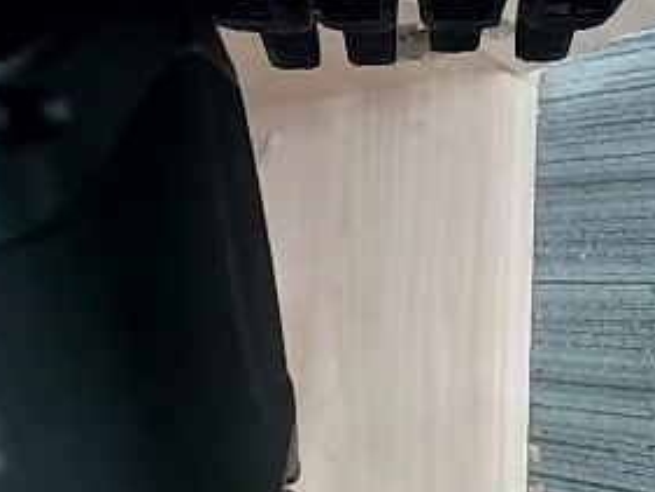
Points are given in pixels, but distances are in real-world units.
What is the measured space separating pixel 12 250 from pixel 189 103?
17 mm

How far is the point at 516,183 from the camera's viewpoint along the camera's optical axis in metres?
0.650

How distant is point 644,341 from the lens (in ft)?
1.940

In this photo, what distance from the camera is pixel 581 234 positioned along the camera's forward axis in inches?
25.13

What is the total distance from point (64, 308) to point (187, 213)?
11 mm

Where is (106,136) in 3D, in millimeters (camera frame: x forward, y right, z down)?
(49, -14, -7)

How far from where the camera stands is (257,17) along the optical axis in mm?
104

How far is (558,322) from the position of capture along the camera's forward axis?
64.6 cm

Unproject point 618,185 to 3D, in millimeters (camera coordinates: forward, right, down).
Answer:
(617, 268, -56)

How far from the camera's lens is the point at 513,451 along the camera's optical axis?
64.2 centimetres

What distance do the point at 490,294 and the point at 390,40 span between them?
1.690ft

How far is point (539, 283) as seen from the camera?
0.662 m

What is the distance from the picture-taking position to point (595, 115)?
63.8 cm

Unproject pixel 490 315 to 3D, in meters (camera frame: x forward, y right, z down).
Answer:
(0.634, 0.149, 0.064)

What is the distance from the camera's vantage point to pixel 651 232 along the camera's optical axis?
1.952 ft
